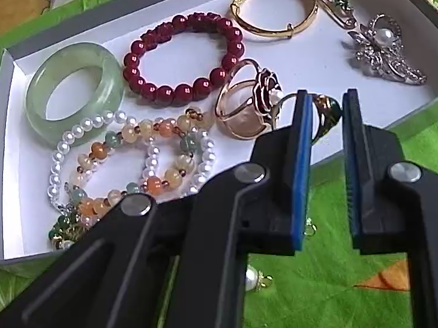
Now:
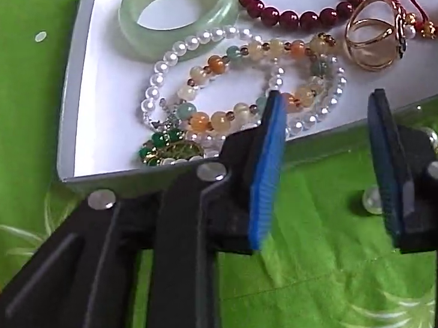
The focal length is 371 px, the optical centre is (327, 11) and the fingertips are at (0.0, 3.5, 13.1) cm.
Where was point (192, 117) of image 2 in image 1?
[81, 203]
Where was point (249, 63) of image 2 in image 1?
[130, 145]
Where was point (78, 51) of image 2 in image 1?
out of view
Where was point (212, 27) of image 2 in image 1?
[93, 114]
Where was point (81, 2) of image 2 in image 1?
out of view
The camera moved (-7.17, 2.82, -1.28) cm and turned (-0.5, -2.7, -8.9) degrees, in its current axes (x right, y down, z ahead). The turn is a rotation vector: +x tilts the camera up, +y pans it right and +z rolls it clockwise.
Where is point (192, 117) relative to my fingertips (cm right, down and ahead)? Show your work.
In image 1: (81, 203)
Lens distortion: too large to triangulate
Estimated depth ~ 16.4 cm
Right of the camera ~ -6.4 cm
Down from the camera ~ 5.1 cm
From the fingertips = (right, down, depth) - fingertips = (-6.4, 5.1, 16.4) - (0.0, 3.5, 13.1) = (-6.4, 1.6, 3.3) cm
If I closed now, would that point be between the fingertips? no
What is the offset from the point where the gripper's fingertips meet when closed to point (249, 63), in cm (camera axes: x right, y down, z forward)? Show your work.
In image 1: (130, 145)
Lens distortion: too large to triangulate
Estimated depth ~ 19.6 cm
Right of the camera = (x - centre x) * depth / focal length = (249 - 327) * 19.6 / 371 = -4.1 cm
Down from the camera = (y - centre y) * depth / focal length = (63 - 11) * 19.6 / 371 = 2.7 cm
From the fingertips = (right, down, depth) - fingertips = (-4.1, 2.7, 19.6) - (0.0, 3.5, 13.1) = (-4.1, -0.8, 6.5) cm
If I closed now, would that point be between the fingertips? no
